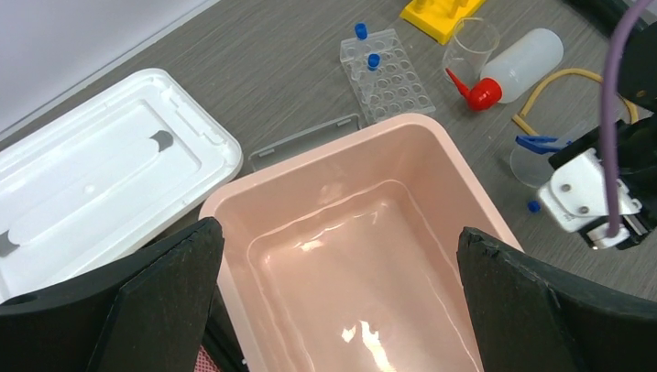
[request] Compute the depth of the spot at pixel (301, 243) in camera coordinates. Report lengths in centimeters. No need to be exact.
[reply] 44 centimeters.
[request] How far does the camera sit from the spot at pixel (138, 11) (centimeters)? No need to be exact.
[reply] 53 centimeters.
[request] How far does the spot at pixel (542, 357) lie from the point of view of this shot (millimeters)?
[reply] 84 millimeters.
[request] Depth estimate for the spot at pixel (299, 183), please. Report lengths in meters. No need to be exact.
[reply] 0.34 meters.
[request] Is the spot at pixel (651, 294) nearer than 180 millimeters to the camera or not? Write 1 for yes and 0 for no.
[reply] 0
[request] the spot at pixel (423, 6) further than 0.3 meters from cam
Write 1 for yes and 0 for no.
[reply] 1
